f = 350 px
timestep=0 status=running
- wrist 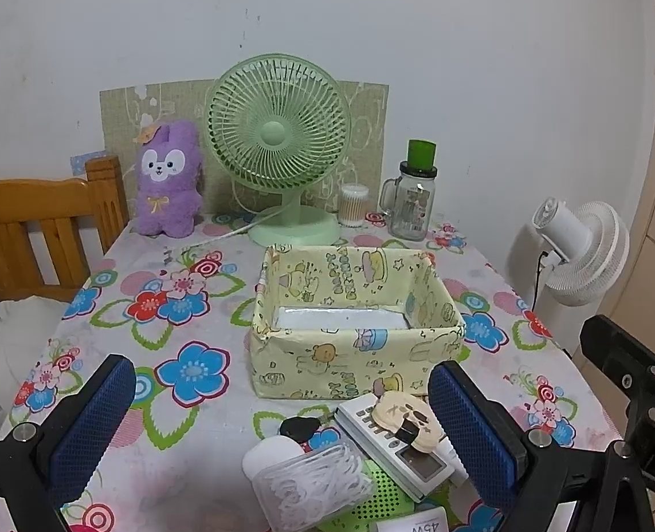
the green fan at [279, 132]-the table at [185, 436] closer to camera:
table
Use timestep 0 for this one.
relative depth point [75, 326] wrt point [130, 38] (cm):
-11.7
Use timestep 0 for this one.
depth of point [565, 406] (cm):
33.9
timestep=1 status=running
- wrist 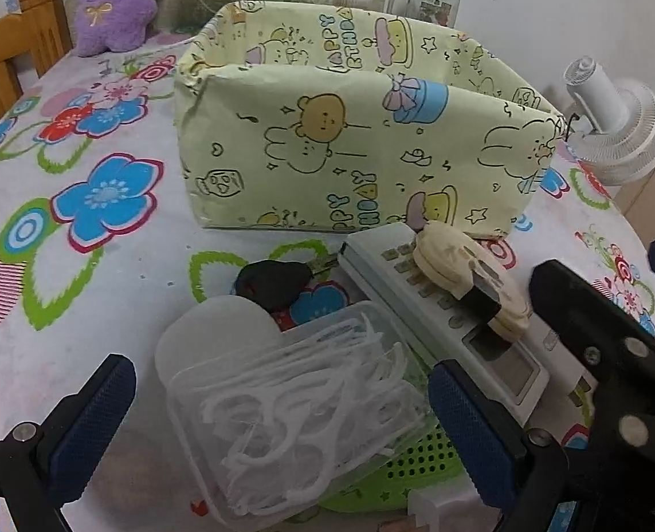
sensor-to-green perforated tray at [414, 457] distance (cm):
13.1
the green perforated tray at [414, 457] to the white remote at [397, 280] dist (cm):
8.0
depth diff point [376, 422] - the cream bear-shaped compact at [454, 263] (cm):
-4.4
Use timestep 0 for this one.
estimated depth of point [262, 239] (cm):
62.9
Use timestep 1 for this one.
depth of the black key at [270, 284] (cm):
17.7
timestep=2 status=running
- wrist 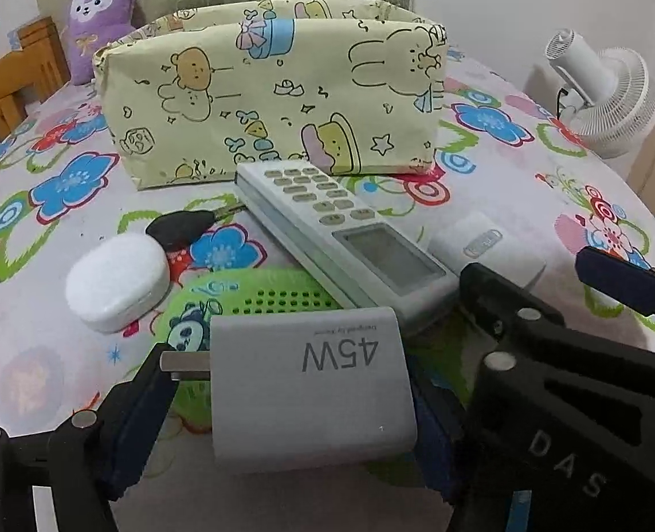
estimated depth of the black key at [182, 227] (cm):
18.0
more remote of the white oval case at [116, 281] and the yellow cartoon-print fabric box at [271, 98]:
yellow cartoon-print fabric box
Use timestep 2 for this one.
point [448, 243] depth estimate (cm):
14.9
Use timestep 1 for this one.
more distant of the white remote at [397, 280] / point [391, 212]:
point [391, 212]
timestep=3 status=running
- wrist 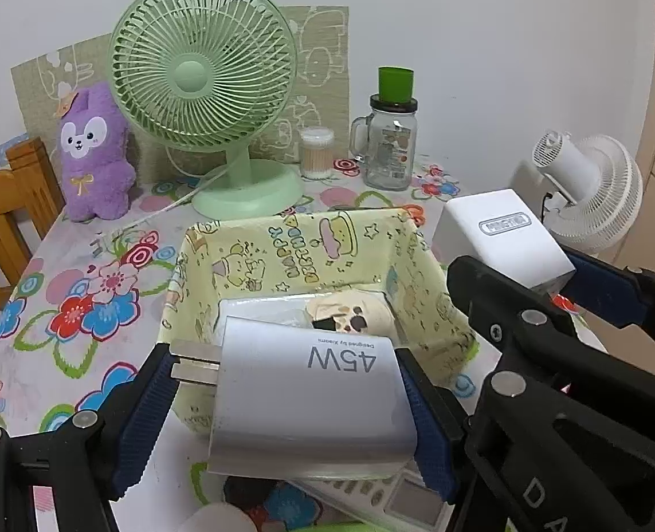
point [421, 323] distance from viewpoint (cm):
27.6
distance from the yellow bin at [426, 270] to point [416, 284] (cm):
1.9
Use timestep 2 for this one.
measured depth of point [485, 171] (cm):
23.2
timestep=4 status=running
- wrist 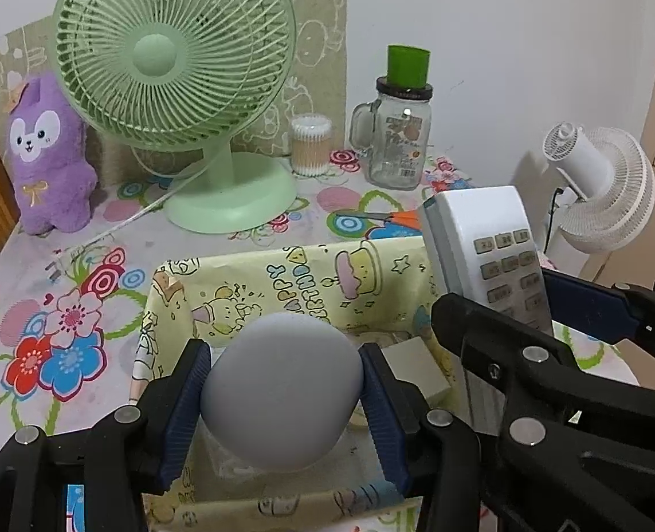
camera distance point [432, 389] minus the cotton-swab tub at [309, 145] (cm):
-23.8
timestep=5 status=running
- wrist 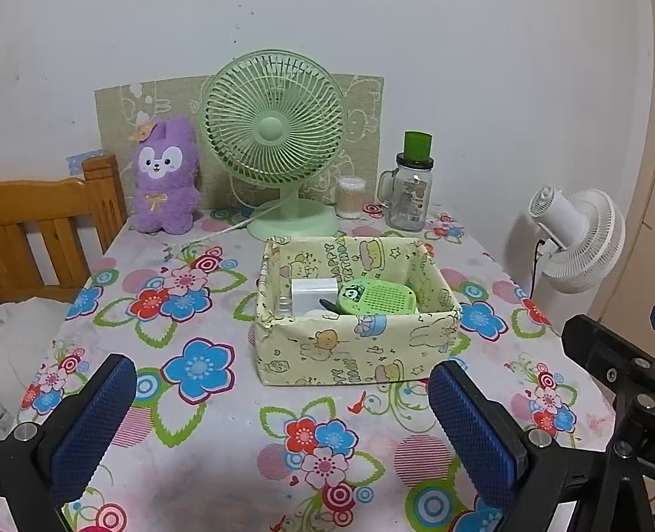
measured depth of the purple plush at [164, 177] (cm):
58.2
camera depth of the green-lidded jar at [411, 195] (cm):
65.0
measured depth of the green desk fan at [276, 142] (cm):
47.6
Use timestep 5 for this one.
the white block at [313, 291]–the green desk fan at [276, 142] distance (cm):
21.9
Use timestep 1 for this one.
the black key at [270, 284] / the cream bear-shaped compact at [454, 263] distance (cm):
9.2
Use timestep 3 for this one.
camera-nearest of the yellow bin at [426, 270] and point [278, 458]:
point [278, 458]
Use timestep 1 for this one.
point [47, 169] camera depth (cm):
21.4
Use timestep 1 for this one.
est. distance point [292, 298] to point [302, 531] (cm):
11.1
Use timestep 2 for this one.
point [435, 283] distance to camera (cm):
13.3
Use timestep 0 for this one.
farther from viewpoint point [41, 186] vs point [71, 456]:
point [41, 186]
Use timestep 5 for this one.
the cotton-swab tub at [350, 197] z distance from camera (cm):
70.1
